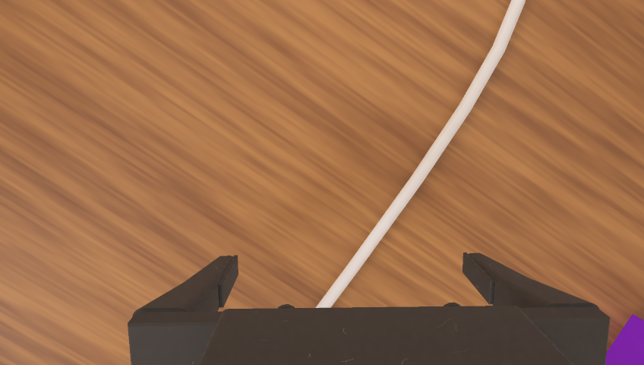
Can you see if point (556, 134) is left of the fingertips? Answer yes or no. No
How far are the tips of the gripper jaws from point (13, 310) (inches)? Approximately 4.9 in
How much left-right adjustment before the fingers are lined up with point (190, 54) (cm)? Left 5.3 cm
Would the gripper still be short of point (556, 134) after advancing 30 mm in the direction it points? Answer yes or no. No
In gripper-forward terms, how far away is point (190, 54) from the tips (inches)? Approximately 0.6 in
